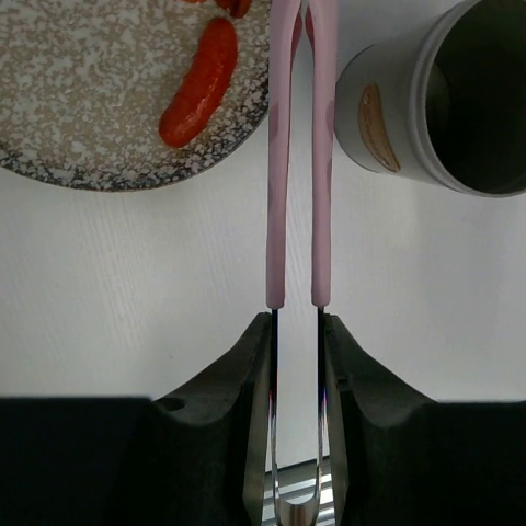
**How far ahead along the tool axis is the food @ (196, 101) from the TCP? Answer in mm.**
194 mm

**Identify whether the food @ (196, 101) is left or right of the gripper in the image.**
Left

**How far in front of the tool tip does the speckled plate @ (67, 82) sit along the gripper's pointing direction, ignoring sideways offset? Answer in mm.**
205 mm

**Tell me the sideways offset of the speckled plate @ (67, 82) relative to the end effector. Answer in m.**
Left 0.166 m

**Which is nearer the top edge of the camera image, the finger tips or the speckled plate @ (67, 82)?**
The speckled plate @ (67, 82)

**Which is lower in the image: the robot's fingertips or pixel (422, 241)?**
The robot's fingertips

